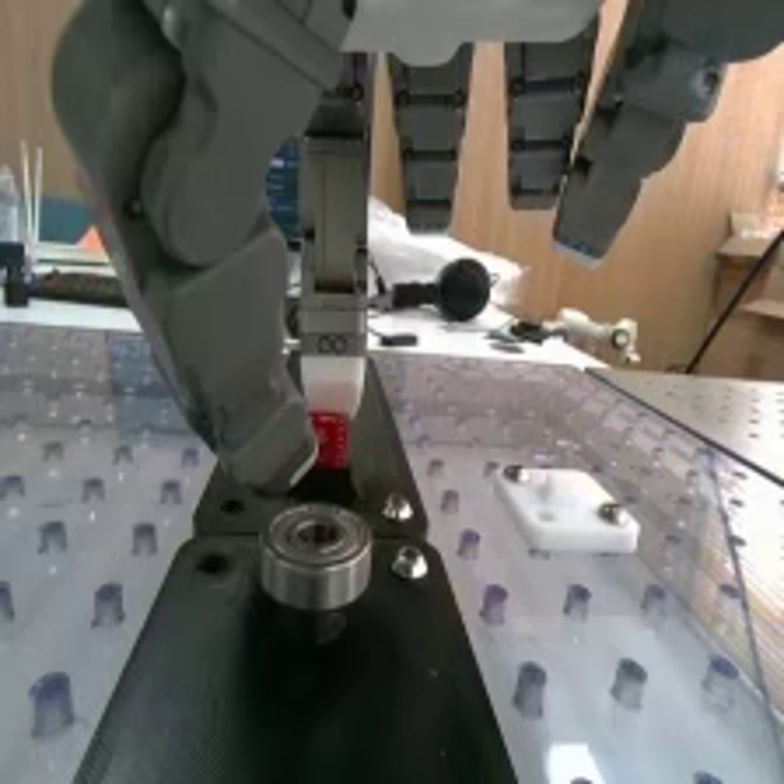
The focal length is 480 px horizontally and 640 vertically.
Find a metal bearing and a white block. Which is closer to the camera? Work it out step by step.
Metal bearing: pixel (316, 558), depth ≈ 9.4 cm
White block: pixel (572, 512), depth ≈ 16.2 cm
Compare the depths: 9.4 < 16.2
Closer to the camera: metal bearing
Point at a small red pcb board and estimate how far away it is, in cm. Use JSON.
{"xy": [334, 442], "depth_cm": 15.2}
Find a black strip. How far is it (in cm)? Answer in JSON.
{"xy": [299, 701], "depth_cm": 8.7}
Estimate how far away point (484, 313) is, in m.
1.112
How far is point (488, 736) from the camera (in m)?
0.084
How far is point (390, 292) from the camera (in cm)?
105.0
